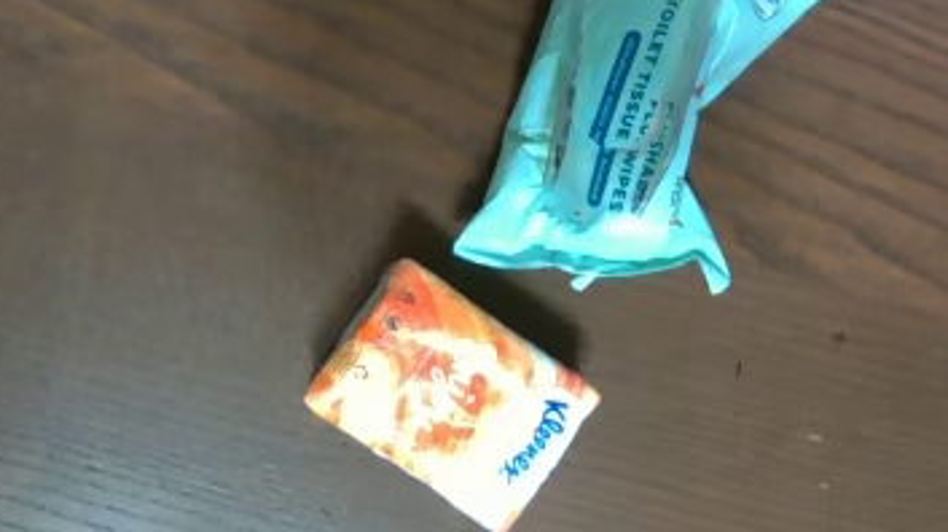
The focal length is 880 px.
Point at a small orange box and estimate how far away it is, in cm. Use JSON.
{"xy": [439, 388], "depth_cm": 25.6}
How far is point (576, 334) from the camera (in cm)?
29.1
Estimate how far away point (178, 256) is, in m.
0.274
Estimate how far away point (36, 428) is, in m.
0.274
